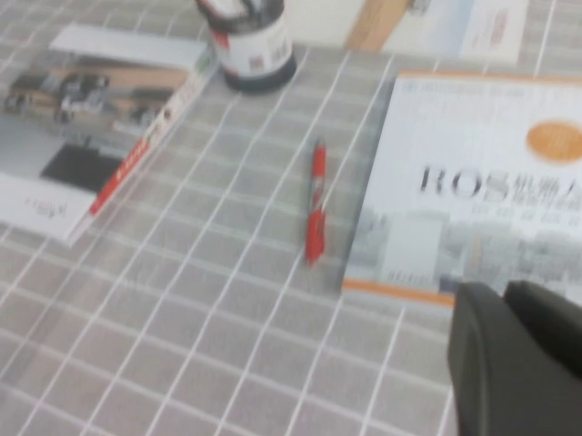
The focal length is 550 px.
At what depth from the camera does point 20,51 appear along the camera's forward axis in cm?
71.5

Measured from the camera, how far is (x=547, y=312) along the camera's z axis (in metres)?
0.100

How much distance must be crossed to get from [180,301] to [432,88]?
0.309 meters

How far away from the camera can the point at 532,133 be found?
0.481 meters

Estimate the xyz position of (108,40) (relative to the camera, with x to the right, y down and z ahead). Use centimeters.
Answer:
(-20.9, -22.0, 66.2)

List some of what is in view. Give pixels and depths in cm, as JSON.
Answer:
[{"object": "pen holder", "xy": [252, 44], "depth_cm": 54.3}, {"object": "red pen", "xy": [316, 204], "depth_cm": 48.9}]

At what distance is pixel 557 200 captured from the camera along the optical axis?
439 mm

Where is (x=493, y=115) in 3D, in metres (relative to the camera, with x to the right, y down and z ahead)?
(0.189, -0.098, 0.499)

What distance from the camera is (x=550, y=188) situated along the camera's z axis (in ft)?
1.464

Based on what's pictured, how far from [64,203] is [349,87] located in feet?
1.003

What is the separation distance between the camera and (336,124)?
546 millimetres

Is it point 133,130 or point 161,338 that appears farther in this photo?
point 133,130

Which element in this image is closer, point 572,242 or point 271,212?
point 572,242

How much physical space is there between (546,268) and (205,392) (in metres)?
0.269

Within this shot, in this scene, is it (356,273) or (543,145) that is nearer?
(356,273)

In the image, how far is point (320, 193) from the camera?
49.8cm

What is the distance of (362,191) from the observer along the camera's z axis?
49.3cm

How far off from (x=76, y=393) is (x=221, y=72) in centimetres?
37.2
